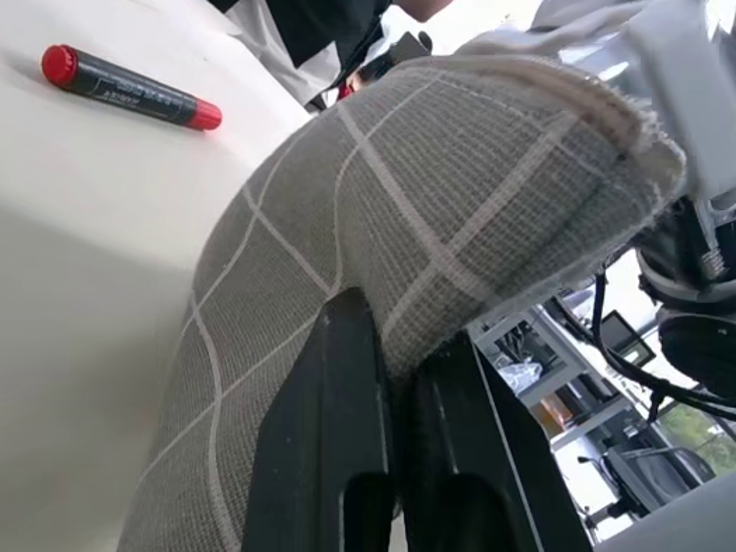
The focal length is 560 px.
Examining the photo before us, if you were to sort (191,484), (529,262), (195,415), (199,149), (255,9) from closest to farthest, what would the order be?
(529,262) < (191,484) < (195,415) < (199,149) < (255,9)

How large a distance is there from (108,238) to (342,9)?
3.107 feet

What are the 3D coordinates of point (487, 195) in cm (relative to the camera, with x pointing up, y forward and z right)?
(1.0, 7.3, 1.5)

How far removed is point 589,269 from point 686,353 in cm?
28.8

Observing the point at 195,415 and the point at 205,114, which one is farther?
the point at 205,114

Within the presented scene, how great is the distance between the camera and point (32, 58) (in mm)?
244

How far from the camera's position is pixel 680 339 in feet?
1.035

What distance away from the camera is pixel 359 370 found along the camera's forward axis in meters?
0.066

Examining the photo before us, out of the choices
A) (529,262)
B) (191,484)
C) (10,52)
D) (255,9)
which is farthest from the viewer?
(255,9)

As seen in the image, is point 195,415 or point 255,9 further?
point 255,9

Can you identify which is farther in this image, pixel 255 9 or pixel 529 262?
pixel 255 9

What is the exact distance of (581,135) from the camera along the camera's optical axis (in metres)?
0.069

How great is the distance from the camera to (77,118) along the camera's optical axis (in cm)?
23.9

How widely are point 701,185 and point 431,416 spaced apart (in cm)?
9.7

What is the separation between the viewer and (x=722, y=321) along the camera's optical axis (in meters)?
0.292

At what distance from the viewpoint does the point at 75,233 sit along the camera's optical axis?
0.185 m

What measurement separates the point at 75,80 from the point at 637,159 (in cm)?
25.4

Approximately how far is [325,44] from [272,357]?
1026mm

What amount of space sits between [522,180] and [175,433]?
0.094 m

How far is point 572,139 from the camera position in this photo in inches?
2.70

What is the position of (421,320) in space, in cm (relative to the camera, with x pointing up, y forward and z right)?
(-0.6, 7.3, 0.7)

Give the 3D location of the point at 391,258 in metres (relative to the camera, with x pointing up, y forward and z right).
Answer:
(0.002, 0.080, 0.003)

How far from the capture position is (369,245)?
8.8 cm
